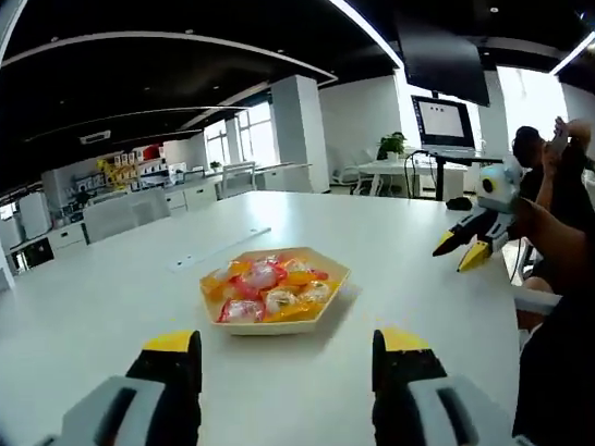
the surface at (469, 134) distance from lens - 78.3 centimetres
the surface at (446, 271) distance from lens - 31.1 centimetres
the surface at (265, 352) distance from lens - 21.7 centimetres
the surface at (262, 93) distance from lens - 471.2 centimetres
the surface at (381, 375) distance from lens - 7.1 centimetres
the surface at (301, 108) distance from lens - 388.3 centimetres
